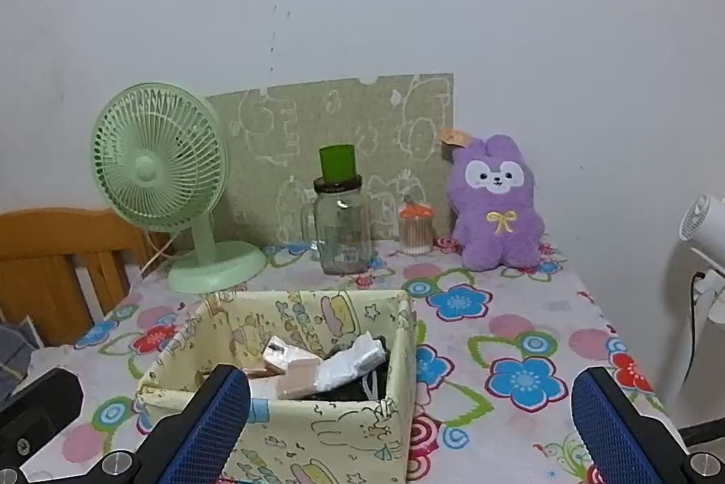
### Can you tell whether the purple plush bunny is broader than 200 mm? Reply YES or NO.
NO

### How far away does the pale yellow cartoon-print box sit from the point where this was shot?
Approximately 273 mm.

